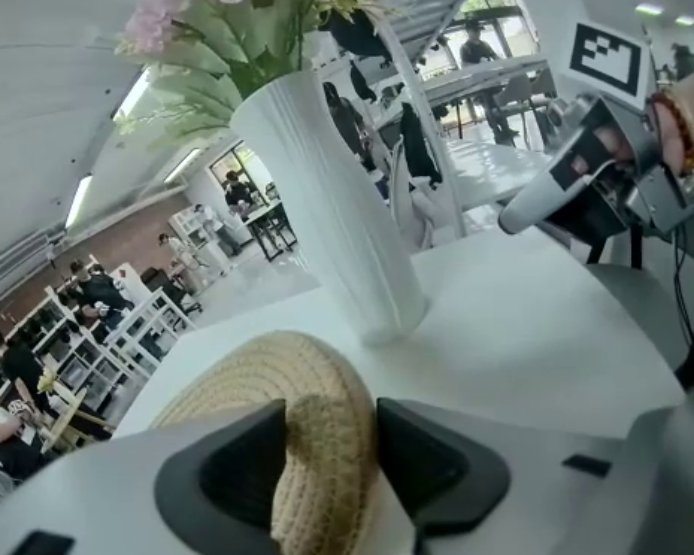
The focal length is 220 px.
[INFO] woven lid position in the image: 248,381
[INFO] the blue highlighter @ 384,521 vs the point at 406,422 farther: no blue highlighter in this image
